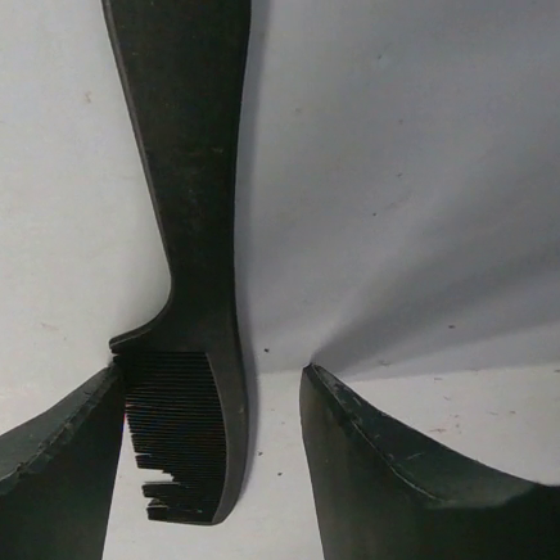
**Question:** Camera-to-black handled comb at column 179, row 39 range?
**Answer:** From the lens, the black handled comb at column 179, row 39 is about 8.4 cm away.

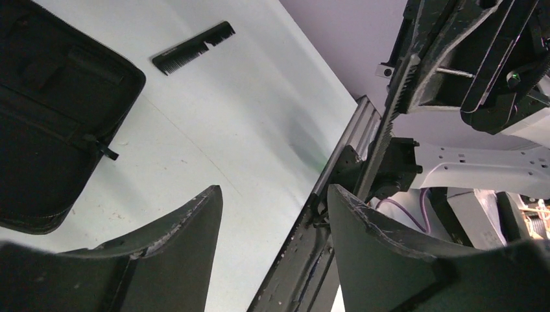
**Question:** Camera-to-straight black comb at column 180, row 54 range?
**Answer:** From the lens, the straight black comb at column 180, row 54 is about 40.9 cm away.

